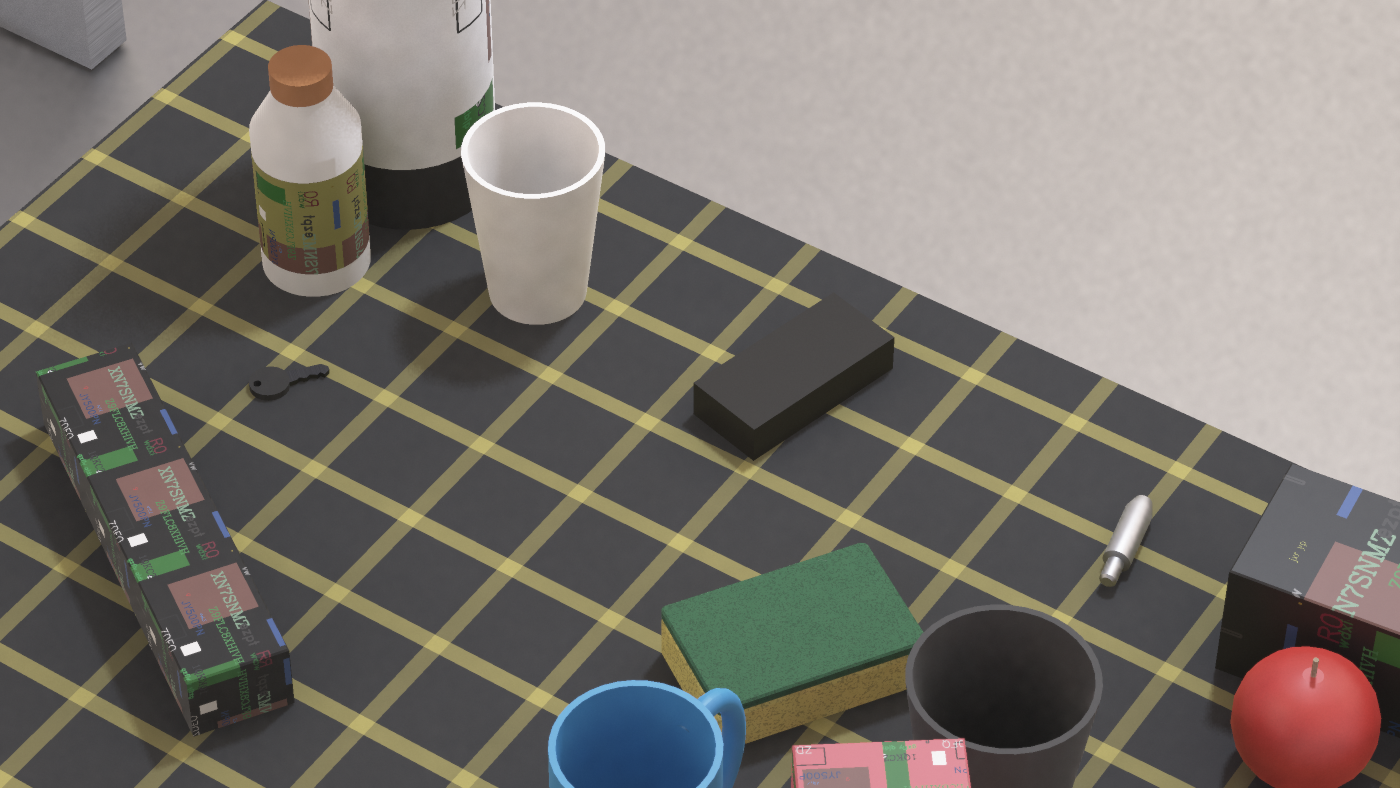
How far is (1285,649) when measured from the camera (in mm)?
1738

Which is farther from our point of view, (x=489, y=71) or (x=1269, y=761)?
(x=489, y=71)

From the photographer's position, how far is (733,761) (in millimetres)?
1693

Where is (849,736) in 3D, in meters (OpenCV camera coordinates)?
(0.066, 0.151, 1.766)

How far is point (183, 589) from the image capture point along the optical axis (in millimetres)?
1776

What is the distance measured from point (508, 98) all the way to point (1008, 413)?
45.26 inches

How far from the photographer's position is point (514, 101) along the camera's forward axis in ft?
9.821

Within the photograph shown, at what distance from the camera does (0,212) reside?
290.5 cm

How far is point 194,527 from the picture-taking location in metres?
1.803

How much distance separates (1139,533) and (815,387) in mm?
170

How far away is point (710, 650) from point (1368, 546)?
292 millimetres

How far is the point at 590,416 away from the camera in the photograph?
190.5 centimetres

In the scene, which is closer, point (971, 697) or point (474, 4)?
point (971, 697)

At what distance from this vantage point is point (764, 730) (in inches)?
69.27

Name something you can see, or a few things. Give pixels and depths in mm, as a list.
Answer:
- sponge [794, 640]: 1765 mm
- cup [535, 206]: 1881 mm

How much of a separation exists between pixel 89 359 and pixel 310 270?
12.8 centimetres

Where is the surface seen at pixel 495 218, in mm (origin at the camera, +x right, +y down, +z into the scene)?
(-97, -83, 1895)

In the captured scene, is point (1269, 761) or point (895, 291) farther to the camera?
point (895, 291)
